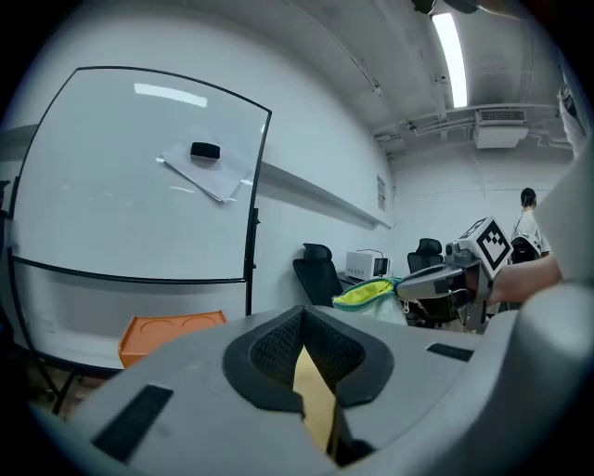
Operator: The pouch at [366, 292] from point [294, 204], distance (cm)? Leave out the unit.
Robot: 97.5
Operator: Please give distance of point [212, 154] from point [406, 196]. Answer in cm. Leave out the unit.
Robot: 311.6
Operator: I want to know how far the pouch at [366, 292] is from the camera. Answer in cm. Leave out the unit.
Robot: 20.7
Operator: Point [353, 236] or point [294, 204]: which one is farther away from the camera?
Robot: point [353, 236]
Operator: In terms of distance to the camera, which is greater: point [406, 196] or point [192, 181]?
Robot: point [406, 196]
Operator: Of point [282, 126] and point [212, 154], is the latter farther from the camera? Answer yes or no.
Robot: no
